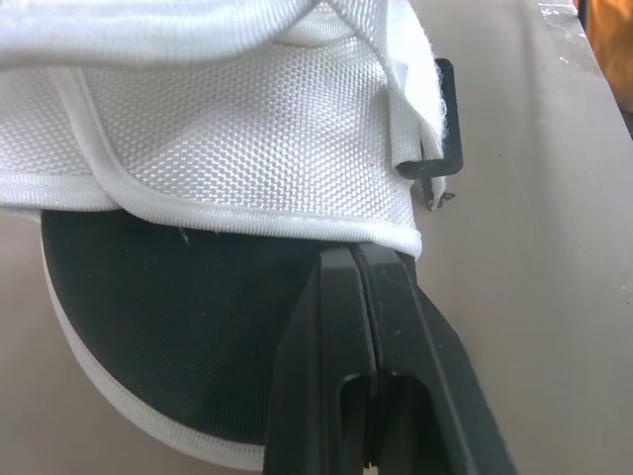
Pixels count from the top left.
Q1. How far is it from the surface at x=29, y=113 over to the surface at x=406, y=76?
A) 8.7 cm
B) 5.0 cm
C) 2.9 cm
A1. A

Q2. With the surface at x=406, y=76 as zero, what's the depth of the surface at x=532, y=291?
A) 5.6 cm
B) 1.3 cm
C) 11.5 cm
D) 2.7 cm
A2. A

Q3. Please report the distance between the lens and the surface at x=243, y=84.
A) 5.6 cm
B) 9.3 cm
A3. B

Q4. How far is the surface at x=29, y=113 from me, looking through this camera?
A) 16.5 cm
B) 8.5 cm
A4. B

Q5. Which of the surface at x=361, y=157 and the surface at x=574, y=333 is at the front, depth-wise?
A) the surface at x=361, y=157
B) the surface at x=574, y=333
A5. A

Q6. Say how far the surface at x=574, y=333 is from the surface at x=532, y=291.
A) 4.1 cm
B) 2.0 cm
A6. B

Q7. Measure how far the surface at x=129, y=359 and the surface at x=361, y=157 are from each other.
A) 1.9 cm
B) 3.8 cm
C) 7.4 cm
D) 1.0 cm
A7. C

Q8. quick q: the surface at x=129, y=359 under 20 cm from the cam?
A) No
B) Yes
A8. B

